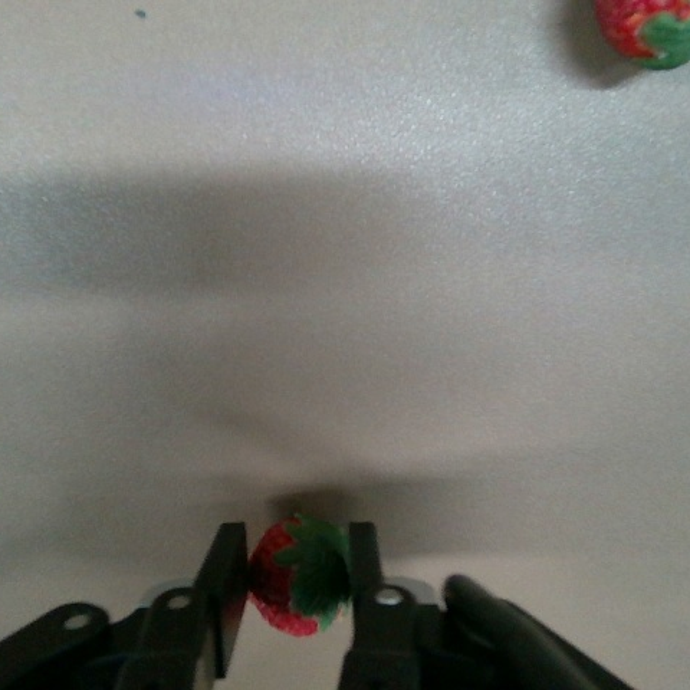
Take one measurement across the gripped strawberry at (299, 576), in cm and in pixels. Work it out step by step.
Real size ≈ 3.2 cm
Edge pixels: (294, 515), (304, 635)
Size in pixels = √((304 - 294)² + (635 - 515)²) = 120 px
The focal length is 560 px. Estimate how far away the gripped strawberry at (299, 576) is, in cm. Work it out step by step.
Depth = focal length · real size / size in pixels = 560 · 3.2 / 120 = 14.9 cm
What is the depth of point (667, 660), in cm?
18.4
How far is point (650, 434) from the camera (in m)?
0.16
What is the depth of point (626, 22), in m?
0.11
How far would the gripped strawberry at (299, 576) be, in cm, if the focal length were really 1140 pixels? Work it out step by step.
Depth = focal length · real size / size in pixels = 1140 · 3.2 / 120 = 30.4 cm
